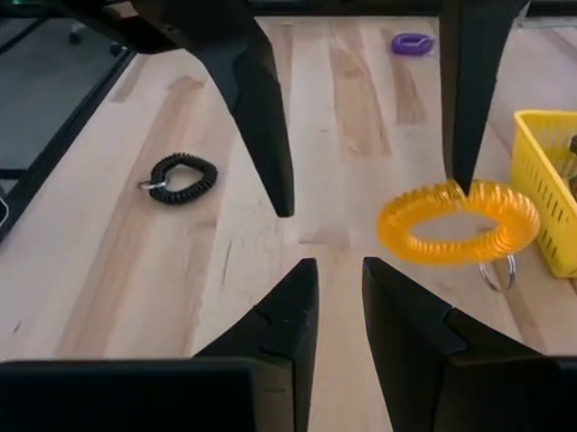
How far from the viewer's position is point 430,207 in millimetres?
114

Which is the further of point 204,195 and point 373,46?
point 373,46

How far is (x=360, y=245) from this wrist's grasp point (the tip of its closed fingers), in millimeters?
148

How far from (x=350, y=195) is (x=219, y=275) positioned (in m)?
0.112

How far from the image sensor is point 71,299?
9.19 inches

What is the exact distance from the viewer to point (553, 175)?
0.208 metres

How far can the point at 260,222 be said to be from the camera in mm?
272

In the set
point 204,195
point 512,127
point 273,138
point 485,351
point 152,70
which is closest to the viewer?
point 485,351

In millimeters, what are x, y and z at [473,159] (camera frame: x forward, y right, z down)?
(110, 53, -16)

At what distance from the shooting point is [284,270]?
24.2cm

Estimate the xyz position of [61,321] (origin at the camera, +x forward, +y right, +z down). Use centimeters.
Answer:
(22.3, -12.5, 5.8)

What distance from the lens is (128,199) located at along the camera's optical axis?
292mm

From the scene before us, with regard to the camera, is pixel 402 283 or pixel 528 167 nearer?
pixel 402 283

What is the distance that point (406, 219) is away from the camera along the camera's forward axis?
12.1 centimetres

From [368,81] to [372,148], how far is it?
0.121 meters

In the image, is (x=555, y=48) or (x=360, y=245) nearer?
(x=360, y=245)

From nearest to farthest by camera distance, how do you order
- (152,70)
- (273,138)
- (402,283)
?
(402,283) → (273,138) → (152,70)

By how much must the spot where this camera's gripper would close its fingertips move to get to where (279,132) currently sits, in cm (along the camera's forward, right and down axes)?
(1.9, -2.0, -4.5)

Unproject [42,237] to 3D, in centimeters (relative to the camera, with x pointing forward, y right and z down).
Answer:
(26.9, -16.3, 1.4)

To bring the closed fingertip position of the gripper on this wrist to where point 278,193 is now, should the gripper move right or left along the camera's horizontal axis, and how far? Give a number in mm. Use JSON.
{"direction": "left", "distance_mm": 20}

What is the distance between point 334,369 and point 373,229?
10.0 cm

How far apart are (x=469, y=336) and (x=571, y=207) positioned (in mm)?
176

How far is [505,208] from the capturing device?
110mm

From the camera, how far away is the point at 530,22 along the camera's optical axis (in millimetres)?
523

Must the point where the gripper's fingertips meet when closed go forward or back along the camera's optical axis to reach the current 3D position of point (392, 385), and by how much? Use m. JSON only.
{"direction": "back", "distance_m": 0.025}

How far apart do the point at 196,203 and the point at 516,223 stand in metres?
0.219

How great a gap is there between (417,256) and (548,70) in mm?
422
